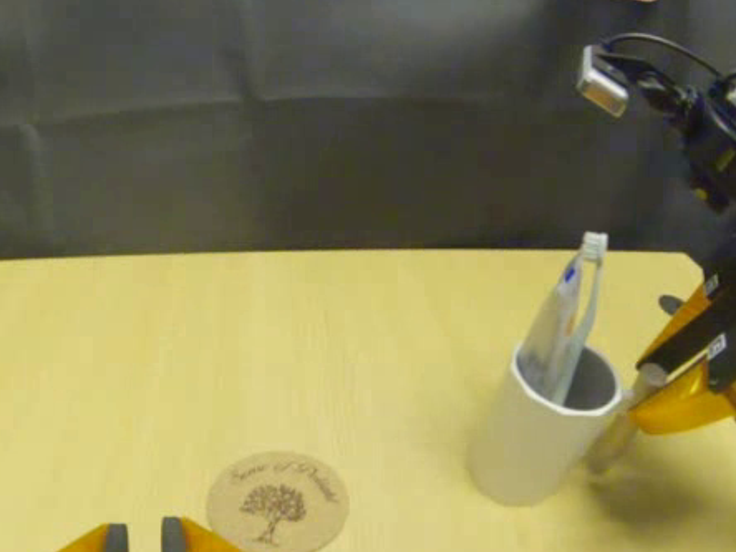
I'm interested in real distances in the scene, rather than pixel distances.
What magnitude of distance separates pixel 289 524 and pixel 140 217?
21.38 inches

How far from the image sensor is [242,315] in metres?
0.535

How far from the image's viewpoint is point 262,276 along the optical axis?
0.618 m

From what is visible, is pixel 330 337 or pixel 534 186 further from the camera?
pixel 534 186

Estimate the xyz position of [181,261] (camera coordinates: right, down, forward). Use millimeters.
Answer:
(-234, -22, 632)

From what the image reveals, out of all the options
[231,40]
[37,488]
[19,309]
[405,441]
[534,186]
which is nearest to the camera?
[37,488]

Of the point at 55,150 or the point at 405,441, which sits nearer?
the point at 405,441

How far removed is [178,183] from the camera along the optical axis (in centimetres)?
67.5

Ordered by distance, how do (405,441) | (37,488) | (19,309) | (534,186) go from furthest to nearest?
1. (534,186)
2. (19,309)
3. (405,441)
4. (37,488)

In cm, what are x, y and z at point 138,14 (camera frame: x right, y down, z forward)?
(-25.7, -39.7, 56.5)

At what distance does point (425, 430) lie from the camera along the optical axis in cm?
41.5

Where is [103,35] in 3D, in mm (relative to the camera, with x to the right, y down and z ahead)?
(-309, -371, 564)

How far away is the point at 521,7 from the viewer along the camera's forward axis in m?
0.671

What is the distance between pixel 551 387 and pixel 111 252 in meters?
0.626

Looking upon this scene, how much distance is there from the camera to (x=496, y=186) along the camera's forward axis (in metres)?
0.783

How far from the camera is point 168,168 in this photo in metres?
0.663

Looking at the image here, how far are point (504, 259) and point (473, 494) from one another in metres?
0.433

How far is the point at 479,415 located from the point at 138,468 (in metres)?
0.284

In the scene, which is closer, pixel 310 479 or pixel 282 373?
pixel 310 479

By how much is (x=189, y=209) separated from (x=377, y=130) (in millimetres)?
292

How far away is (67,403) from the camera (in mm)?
375

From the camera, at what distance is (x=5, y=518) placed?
0.258 metres

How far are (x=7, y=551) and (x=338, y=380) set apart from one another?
0.311 metres
